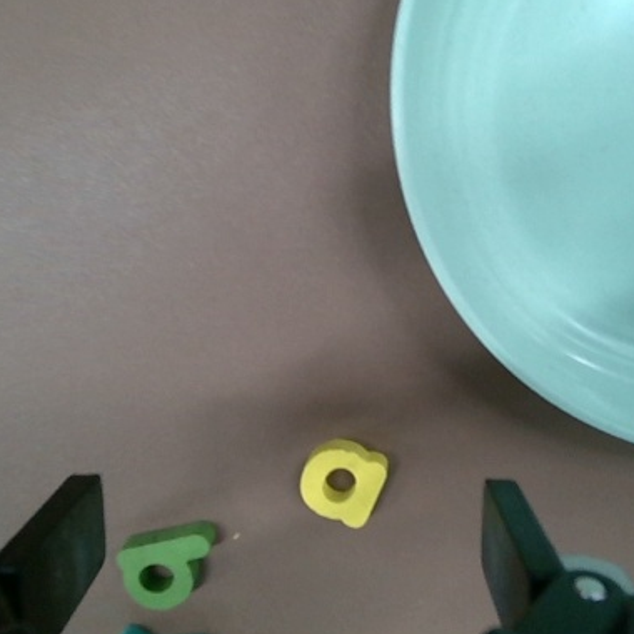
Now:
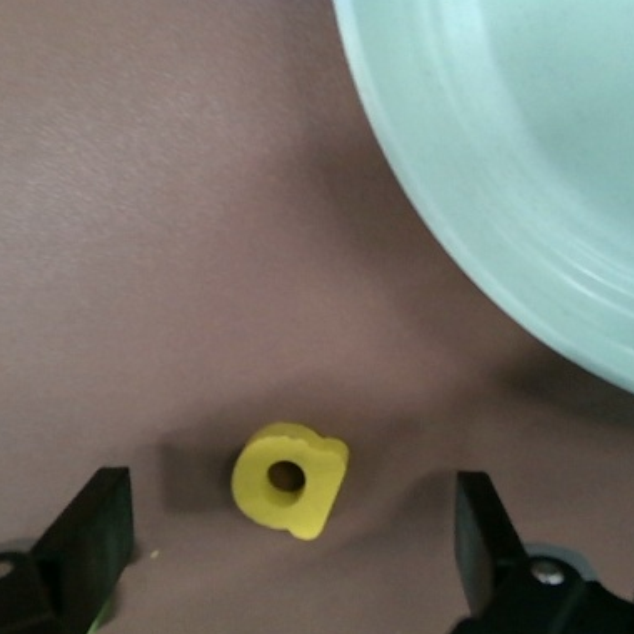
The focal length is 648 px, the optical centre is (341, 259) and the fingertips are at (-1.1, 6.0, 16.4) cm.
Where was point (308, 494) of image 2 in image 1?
[357, 493]
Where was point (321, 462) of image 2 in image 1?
[368, 470]
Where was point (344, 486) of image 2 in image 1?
[384, 488]
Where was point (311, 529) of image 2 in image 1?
[359, 520]
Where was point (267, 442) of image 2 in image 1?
[328, 454]
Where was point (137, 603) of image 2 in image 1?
[221, 574]
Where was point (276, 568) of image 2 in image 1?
[332, 551]
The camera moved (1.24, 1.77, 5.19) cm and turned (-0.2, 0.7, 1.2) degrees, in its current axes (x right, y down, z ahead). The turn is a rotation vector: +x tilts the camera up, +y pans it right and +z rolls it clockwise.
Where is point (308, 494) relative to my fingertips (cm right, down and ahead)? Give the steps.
In image 1: (357, 493)
Lens distortion: small
With the camera's turn undone = (357, 493) rotated by (0.2, -0.7, -1.2) degrees = (354, 490)
Disparity in x = 354 - 308 = 46 px
Pixels from centre = 354 - 341 = 13 px
Depth = (focal length × move right - pixels from centre × move ahead) / disparity = (648 × 1.24 - 13 × 5.19) / 46 = (803.52 - 67.47) / 46 = 736.05 / 46 = 16.0 cm
Right of the camera = (x - centre x) × depth / focal length = (308 - 341) × 16.0 / 648 = -0.8 cm
Down from the camera = (y - centre y) × depth / focal length = (494 - 259) × 16.0 / 648 = 5.8 cm
From the fingertips = (right, down, depth) - fingertips = (-0.8, 5.8, 16.0) - (-1.1, 6.0, 16.4) = (0.3, -0.2, -0.4) cm
Between the fingers? yes
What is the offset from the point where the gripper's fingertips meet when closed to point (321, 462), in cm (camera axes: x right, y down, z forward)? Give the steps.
In image 1: (368, 470)
Lens distortion: small
With the camera's turn undone = (368, 470) rotated by (0.2, -0.7, -1.2) degrees = (364, 467)
Disparity in x = 364 - 321 = 43 px
Pixels from centre = 364 - 341 = 23 px
Depth = (focal length × move right - pixels from centre × move ahead) / disparity = (648 × 1.24 - 23 × 5.19) / 43 = (803.52 - 119.37) / 43 = 684.15 / 43 = 15.9 cm
Right of the camera = (x - centre x) × depth / focal length = (321 - 341) × 15.9 / 648 = -0.5 cm
Down from the camera = (y - centre y) × depth / focal length = (462 - 259) × 15.9 / 648 = 5.0 cm
From the fingertips = (right, down, depth) - fingertips = (-0.5, 5.0, 15.9) - (-1.1, 6.0, 16.4) = (0.6, -1.0, -0.5) cm
Between the fingers? maybe
